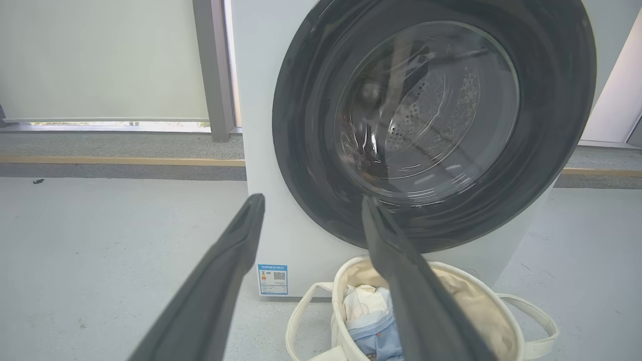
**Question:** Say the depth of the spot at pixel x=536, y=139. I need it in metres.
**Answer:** Looks like 0.392 metres.

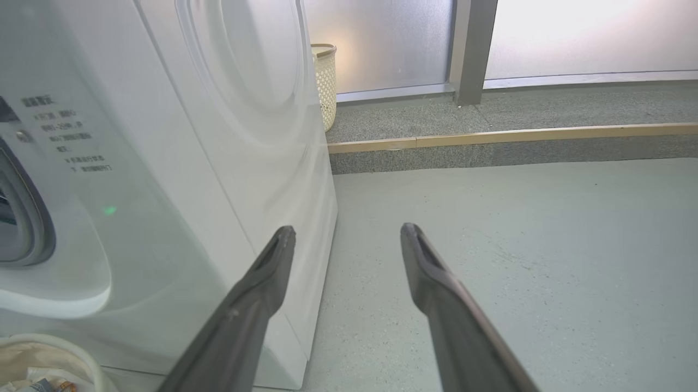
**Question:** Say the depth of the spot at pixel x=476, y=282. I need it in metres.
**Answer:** Looks like 0.557 metres.

